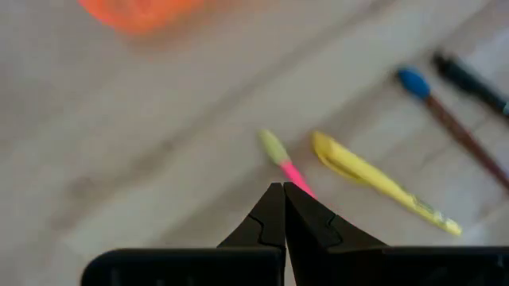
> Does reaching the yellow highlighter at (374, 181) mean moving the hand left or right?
right
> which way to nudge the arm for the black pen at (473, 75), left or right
right
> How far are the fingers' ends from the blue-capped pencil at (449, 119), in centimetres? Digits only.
15.8
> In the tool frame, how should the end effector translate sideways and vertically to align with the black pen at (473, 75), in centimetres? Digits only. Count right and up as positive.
(14.5, 4.0)
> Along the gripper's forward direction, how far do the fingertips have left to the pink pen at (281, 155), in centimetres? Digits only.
6.2
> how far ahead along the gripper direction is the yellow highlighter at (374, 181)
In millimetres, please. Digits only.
65
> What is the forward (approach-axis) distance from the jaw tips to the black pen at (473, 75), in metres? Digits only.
0.092
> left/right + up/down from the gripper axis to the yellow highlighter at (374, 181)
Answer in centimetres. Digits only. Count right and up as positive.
(7.3, -3.0)
